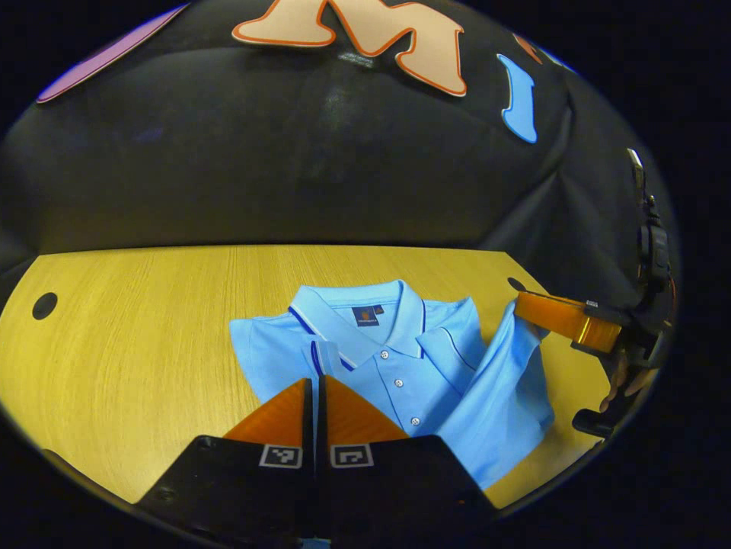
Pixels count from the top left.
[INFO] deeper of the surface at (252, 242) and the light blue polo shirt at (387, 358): the surface at (252, 242)
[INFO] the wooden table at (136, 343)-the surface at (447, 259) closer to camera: the wooden table at (136, 343)
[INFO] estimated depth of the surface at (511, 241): 62.0cm
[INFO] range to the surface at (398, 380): 20.5cm
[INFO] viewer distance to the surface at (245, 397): 15.0cm
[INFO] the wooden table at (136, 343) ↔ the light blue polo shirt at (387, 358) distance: 24.4cm
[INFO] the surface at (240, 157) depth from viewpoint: 22.1cm
